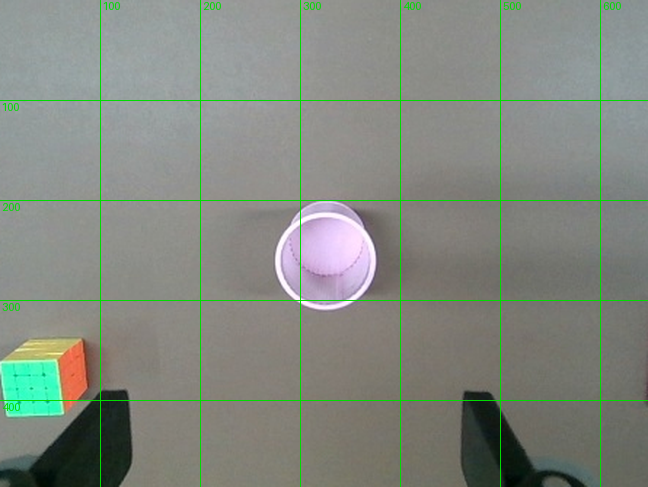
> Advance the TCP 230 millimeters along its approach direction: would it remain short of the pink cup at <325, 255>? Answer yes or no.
Yes.
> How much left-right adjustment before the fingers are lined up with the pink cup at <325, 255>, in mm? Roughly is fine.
right 3
